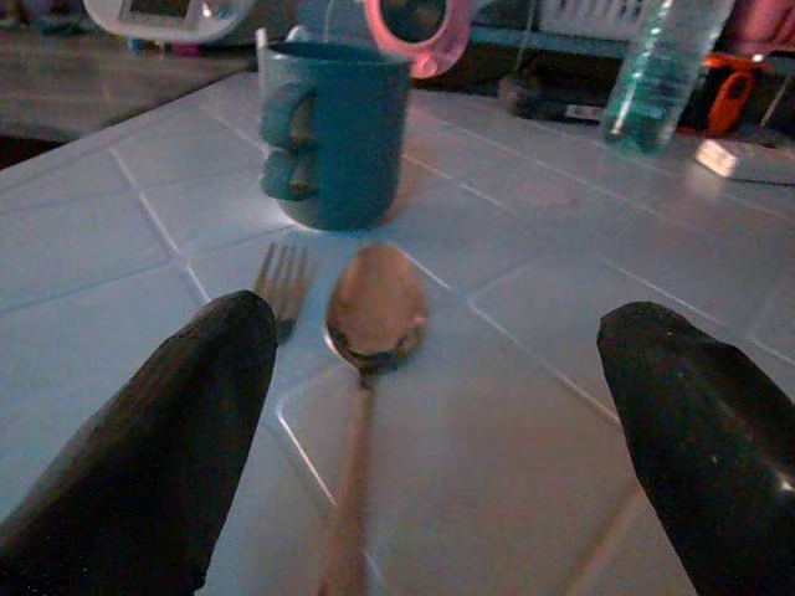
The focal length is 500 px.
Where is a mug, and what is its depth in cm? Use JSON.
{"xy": [332, 130], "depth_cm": 23.7}
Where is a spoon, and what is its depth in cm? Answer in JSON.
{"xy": [369, 325], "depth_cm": 19.1}
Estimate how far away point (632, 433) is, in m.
0.087
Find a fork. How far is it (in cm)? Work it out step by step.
Location: (280, 282)
Endpoints: (253, 284), (305, 299)
Size in pixels = √((305 - 253)² + (299 - 284)²) = 54 px
True size ≈ 2.4 cm
Distance from the camera = focal length · true size / size in pixels = 500 · 2.4 / 54 = 22.2 cm
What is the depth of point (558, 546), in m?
0.128
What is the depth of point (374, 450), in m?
0.146
